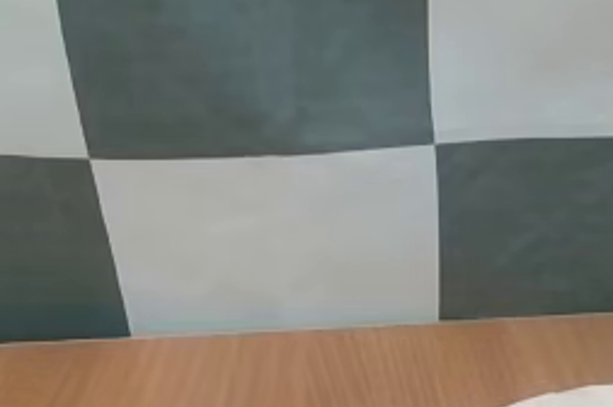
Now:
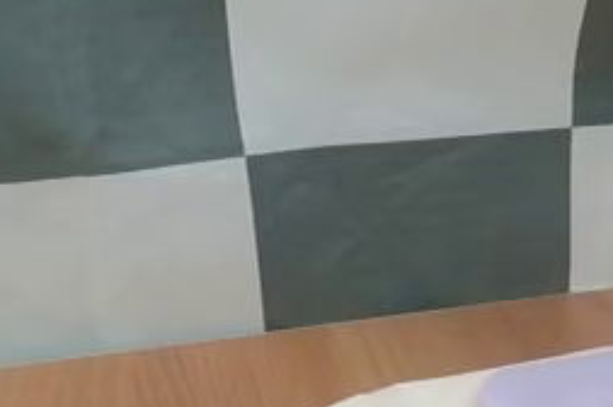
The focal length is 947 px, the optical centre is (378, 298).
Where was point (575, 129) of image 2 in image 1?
out of view
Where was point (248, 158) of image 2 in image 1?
[437, 146]
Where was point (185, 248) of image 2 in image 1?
[368, 232]
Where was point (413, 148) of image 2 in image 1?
[606, 145]
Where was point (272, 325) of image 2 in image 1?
[446, 315]
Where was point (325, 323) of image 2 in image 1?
[501, 317]
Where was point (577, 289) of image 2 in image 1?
out of view
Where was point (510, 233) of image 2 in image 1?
out of view
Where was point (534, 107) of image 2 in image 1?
out of view
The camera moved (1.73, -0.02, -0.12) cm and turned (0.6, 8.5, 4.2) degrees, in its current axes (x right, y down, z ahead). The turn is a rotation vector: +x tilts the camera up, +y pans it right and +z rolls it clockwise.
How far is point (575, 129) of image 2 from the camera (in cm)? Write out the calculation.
Match in image 1: out of view, so can't triangulate
Depth by eye: about 44.6 cm
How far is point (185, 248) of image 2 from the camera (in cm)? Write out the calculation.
Match in image 1: (368, 232)
Lens distortion: small
With the camera's turn undone = (368, 232) rotated by (-0.6, -8.5, -4.2) degrees = (222, 247)
Parallax in x = 222 - 185 = 37 px
Pixels from centre = 222 - 378 = -156 px
Depth = (focal length * move right - pixels from centre * move ahead) / parallax = (947 * 1.73 - (-156) * (-0.12)) / 37 = (1638.31 - 18.72) / 37 = 1619.59 / 37 = 43.8 cm
